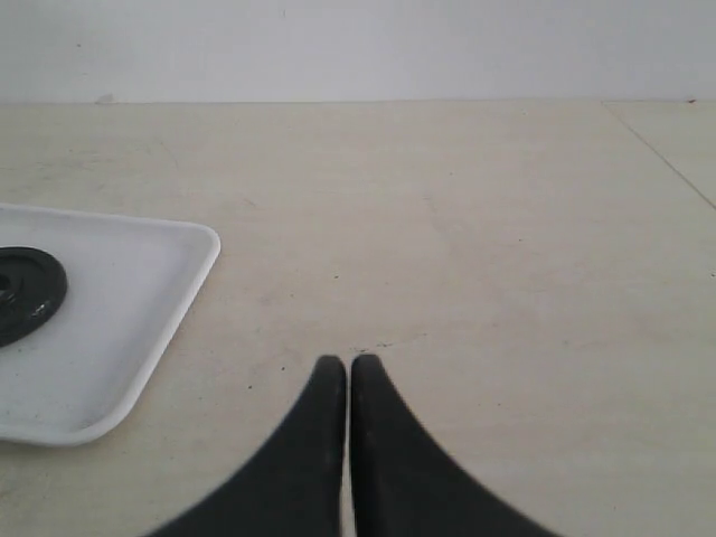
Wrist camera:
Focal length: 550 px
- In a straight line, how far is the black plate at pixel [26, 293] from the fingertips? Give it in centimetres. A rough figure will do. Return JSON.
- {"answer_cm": 31}
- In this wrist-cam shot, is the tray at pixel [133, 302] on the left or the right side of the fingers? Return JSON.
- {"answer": "left"}
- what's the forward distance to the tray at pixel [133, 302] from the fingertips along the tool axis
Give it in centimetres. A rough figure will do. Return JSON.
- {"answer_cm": 23}
